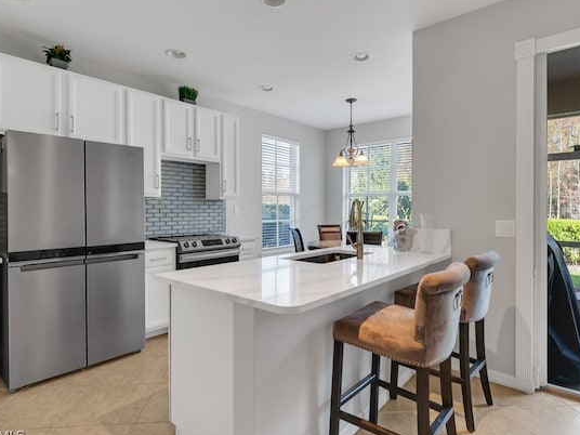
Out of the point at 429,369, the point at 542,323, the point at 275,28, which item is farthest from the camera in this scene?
the point at 275,28

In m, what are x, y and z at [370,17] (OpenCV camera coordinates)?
(0.63, -1.55, 2.68)

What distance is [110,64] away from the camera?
11.7ft

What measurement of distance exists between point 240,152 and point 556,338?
4111 mm

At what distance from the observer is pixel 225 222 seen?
4.83 meters

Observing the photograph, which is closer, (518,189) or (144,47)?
(518,189)

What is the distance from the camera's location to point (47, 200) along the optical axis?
2.60 m

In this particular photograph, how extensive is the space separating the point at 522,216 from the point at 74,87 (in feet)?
12.2

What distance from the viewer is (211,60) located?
3488 millimetres

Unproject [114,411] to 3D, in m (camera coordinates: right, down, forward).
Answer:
(-1.12, 1.23, 2.22)

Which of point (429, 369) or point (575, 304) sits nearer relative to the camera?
point (429, 369)

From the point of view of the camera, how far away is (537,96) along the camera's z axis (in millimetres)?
2350

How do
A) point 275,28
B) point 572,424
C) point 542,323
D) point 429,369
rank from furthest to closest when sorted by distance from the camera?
point 275,28 > point 542,323 > point 572,424 > point 429,369

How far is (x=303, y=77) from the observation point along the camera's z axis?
393cm

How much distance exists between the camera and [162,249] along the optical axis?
3478 millimetres

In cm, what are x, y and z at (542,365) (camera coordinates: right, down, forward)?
(177, 103, 239)

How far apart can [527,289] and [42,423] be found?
127 inches

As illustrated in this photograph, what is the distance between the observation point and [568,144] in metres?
2.88

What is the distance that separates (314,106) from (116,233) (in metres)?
3.28

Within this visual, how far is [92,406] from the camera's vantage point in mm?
2290

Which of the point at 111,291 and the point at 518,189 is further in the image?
the point at 111,291

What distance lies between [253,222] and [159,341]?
2235 mm

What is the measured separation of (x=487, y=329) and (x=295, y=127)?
4399mm
